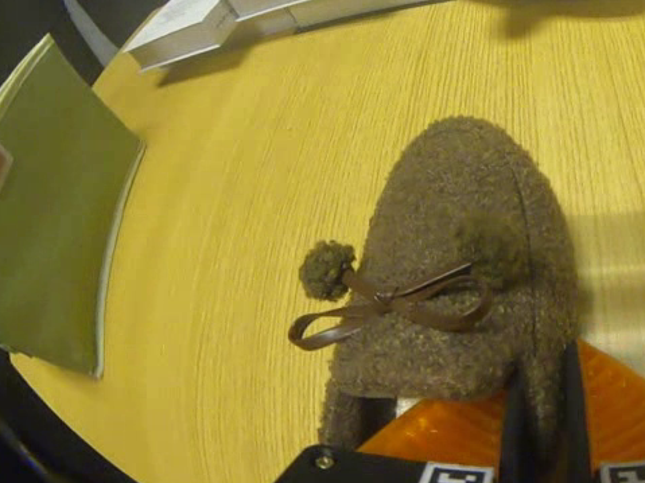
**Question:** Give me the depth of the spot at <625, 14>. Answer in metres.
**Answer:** 0.209 metres.

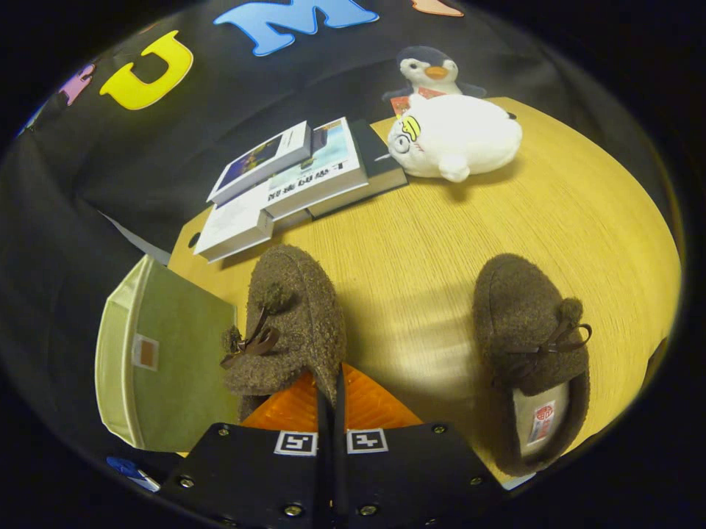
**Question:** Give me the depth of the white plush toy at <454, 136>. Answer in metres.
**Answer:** 0.234 metres.

